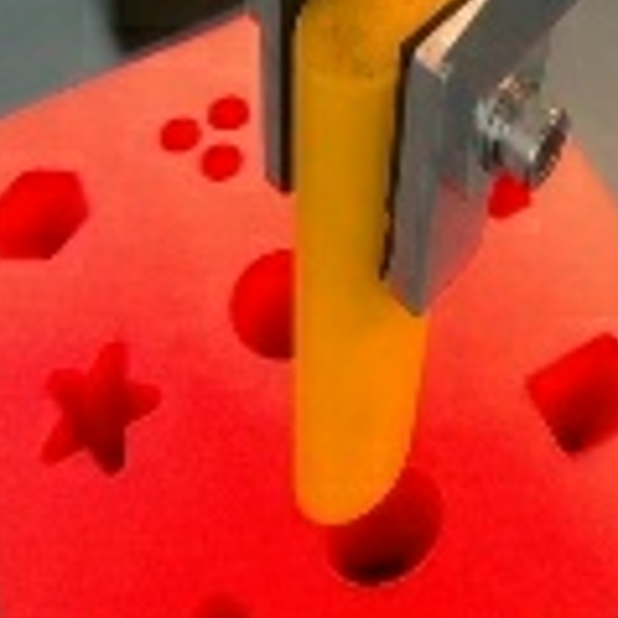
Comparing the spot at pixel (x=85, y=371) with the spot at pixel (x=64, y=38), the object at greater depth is the spot at pixel (x=64, y=38).
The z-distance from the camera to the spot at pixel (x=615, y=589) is 22 centimeters.
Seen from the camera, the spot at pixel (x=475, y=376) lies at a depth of 26 centimeters.
